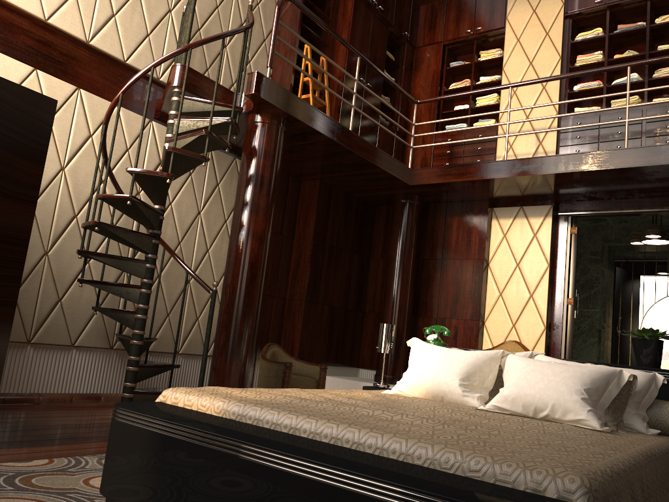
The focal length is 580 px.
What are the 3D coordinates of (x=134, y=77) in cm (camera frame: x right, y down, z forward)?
(-125, -108, 362)

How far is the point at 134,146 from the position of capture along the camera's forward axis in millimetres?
4387

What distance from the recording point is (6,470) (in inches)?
83.6

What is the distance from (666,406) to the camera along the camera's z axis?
2610 mm

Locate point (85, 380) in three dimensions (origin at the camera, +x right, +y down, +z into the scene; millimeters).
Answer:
(-1752, 909, 4083)

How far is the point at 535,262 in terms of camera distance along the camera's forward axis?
18.1ft

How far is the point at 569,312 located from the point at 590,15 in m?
3.00

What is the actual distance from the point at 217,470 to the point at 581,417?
1.49 metres

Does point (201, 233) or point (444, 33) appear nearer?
point (201, 233)

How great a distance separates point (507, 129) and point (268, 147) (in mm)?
2288

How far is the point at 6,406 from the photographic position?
11.6 ft

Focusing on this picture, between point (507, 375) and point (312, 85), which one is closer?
point (507, 375)

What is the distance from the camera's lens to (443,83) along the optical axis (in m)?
6.68

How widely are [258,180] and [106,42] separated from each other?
149cm

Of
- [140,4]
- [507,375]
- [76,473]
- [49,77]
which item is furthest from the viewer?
[140,4]

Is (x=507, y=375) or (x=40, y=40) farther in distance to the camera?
(x=40, y=40)

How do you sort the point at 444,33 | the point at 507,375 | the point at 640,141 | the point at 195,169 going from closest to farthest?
the point at 507,375 → the point at 195,169 → the point at 640,141 → the point at 444,33

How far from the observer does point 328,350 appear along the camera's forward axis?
591 centimetres

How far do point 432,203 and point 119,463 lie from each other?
4909mm

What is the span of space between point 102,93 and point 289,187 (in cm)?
204

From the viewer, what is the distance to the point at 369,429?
1.58 m

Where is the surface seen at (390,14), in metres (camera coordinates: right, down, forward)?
(0.62, -2.63, 6.45)

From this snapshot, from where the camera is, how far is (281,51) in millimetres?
5596
